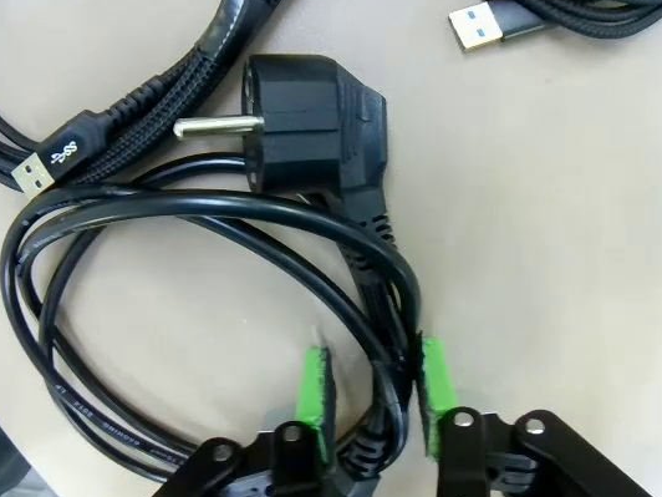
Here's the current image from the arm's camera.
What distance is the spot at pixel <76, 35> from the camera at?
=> The spot at pixel <76, 35> sits about 13 cm away.
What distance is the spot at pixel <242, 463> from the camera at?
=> The spot at pixel <242, 463> sits about 10 cm away.
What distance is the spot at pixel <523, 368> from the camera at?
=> The spot at pixel <523, 368> sits about 16 cm away.
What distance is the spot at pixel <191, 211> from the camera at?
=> The spot at pixel <191, 211> sits about 11 cm away.
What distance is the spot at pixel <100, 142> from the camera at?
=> The spot at pixel <100, 142> sits about 12 cm away.
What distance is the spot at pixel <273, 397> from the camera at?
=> The spot at pixel <273, 397> sits about 17 cm away.
